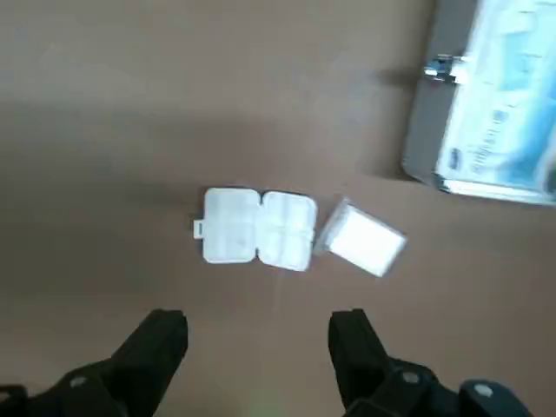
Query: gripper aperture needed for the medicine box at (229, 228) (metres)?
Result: 0.104
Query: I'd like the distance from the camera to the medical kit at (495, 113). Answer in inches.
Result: 14.6
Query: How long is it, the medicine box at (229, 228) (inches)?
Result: 6.8
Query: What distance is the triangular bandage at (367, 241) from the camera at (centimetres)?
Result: 49.3
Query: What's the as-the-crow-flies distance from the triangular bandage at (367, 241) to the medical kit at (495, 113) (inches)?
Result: 8.9
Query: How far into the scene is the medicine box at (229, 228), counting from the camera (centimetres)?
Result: 48.4
